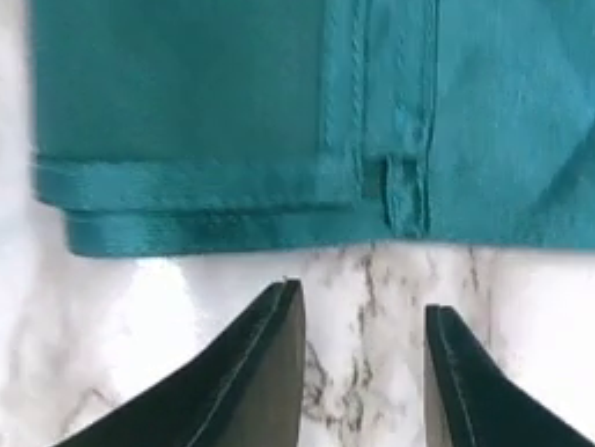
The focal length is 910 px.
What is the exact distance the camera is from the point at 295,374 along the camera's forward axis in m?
0.14

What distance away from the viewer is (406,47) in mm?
183

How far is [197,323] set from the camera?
0.655 ft

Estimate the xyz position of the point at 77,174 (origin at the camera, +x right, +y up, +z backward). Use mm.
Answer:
(-44, 10, -188)

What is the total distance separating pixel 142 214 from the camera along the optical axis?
0.621ft

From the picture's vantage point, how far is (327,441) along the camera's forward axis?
209 millimetres

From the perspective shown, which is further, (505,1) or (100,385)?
(100,385)

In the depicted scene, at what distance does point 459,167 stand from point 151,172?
64 millimetres

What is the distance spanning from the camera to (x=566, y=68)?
0.18m

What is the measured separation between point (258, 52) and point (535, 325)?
0.286 ft

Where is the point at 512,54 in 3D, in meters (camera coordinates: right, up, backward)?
(0.045, 0.035, -0.184)

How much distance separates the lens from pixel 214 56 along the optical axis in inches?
7.20

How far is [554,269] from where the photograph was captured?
200 mm

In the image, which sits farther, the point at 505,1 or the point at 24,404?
the point at 24,404

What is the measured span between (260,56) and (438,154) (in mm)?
42

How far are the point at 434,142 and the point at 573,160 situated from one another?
3.1cm

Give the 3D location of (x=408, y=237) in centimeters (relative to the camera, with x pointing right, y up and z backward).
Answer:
(2.4, -0.3, -19.6)

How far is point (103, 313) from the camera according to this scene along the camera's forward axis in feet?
0.65

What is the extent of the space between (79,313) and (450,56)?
95 millimetres

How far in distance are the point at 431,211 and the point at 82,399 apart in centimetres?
8.6
